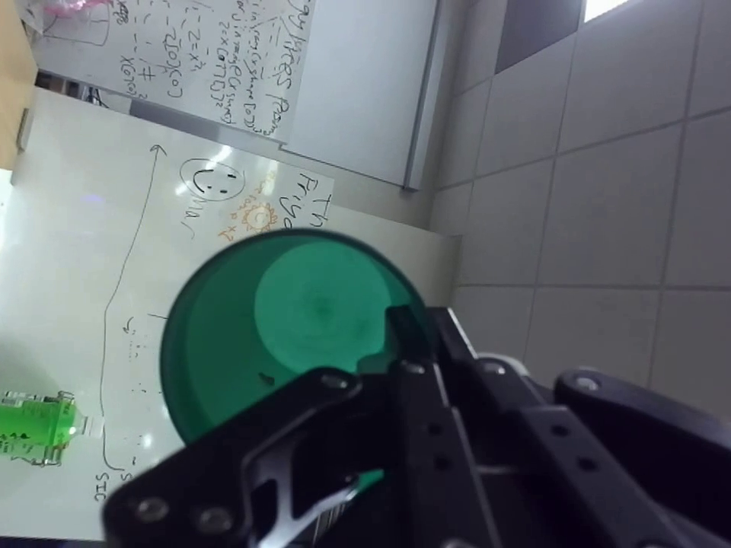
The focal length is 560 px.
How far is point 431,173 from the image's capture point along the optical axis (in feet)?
15.448

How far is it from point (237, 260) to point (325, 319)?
37mm

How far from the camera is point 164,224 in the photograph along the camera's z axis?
0.975m

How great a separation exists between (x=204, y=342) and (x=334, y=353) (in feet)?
0.149

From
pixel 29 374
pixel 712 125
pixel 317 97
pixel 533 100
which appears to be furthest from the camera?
pixel 317 97

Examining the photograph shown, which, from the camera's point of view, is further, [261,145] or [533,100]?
[533,100]

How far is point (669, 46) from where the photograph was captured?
111.01 inches

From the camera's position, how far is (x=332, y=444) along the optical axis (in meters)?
0.121

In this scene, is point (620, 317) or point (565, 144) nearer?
point (620, 317)

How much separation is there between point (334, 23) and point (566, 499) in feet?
15.149

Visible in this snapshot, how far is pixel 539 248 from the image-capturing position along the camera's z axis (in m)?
3.460

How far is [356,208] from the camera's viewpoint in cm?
443.4

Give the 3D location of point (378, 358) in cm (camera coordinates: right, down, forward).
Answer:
(0.4, 2.8, 18.2)

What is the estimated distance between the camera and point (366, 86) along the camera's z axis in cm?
440.5

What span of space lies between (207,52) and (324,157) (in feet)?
9.470

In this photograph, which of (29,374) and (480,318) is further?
(480,318)

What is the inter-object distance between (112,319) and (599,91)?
3043 millimetres

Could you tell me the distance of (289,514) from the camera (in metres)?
0.106

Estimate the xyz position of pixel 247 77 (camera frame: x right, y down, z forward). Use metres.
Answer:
(-0.315, -0.527, 1.478)

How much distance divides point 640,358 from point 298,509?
9.621ft

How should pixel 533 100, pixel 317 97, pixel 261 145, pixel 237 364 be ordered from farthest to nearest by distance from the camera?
pixel 317 97
pixel 533 100
pixel 261 145
pixel 237 364

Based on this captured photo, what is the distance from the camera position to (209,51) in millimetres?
1423

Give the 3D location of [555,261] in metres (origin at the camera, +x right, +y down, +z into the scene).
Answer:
(1.089, -0.072, 3.321)
